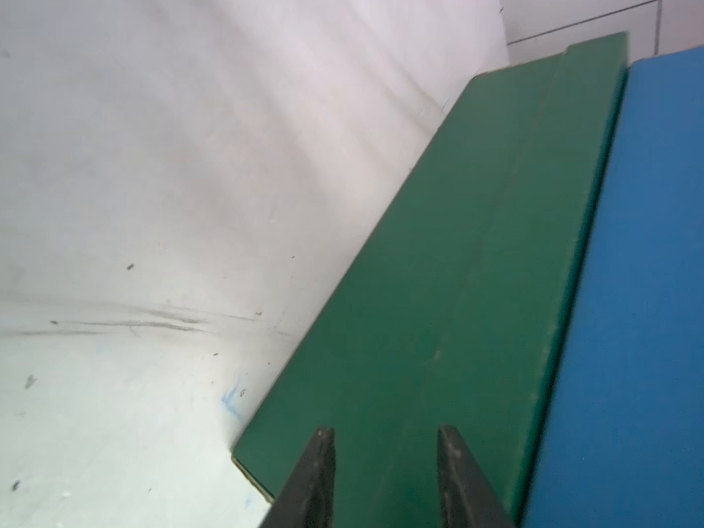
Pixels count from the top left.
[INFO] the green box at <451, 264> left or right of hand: Right
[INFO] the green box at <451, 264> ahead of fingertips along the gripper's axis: 8.4 centimeters
